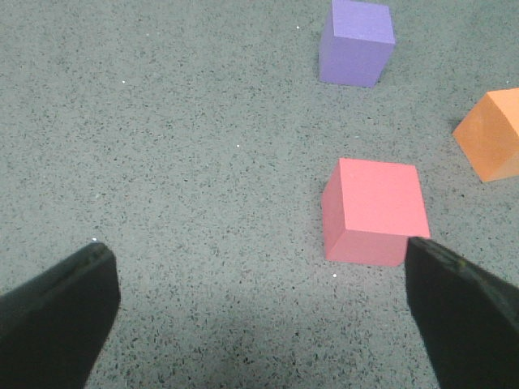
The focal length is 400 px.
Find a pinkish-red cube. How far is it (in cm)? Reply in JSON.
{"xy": [374, 208], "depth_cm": 28.3}
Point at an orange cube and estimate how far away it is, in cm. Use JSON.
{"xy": [487, 134], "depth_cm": 36.8}
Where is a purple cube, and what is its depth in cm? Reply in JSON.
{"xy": [358, 40], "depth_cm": 38.6}
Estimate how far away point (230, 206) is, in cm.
34.0
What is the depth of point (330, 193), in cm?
32.2
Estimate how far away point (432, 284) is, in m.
0.087
